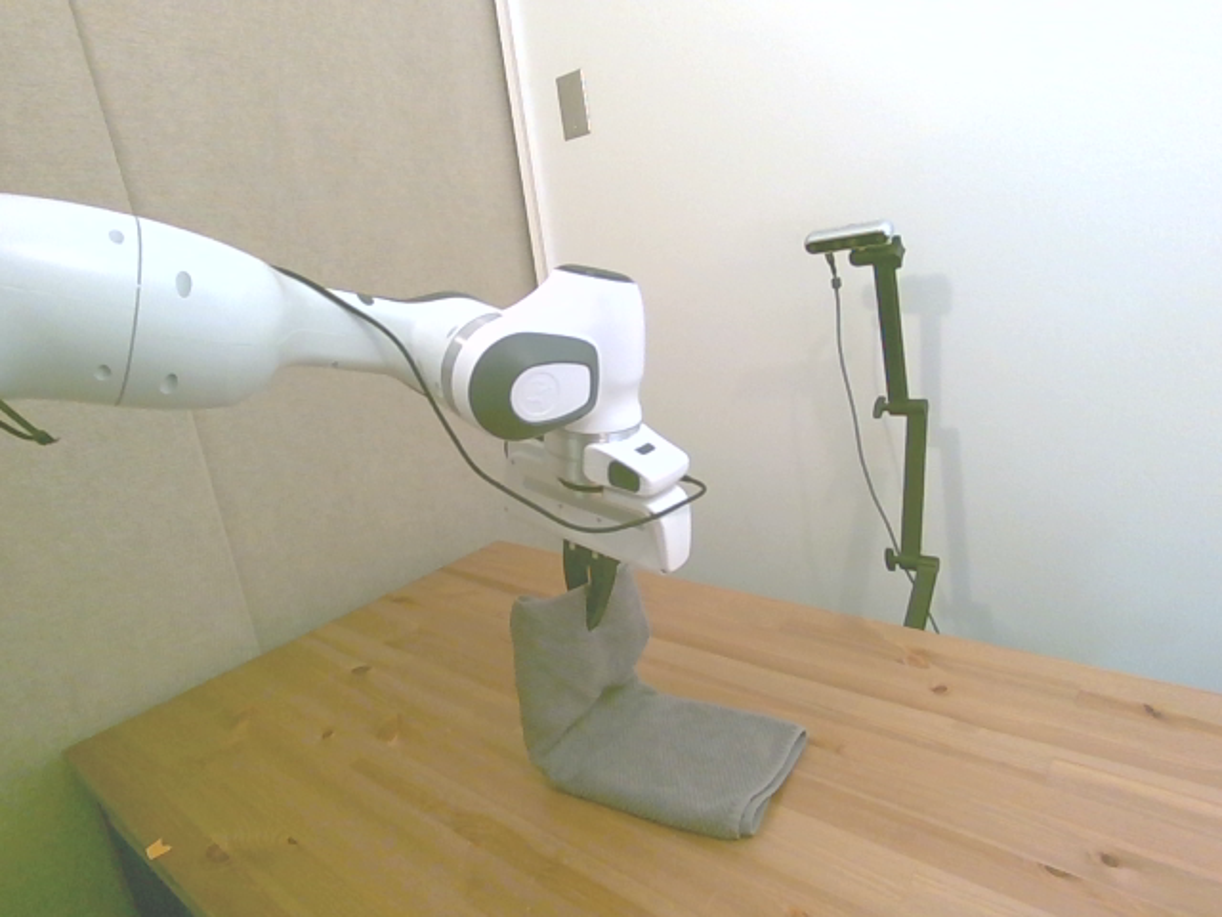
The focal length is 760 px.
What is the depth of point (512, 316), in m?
0.571
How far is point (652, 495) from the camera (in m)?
0.631
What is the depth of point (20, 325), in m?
0.374
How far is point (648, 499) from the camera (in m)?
0.633
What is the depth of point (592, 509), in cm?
68.7
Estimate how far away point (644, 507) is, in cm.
64.9
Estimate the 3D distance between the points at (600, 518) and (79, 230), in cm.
43.1
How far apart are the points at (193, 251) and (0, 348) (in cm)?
10.5
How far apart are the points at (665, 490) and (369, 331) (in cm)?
27.3
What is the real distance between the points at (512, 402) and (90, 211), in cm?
27.3
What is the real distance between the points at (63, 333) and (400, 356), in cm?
26.7
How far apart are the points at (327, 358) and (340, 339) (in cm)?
1.8
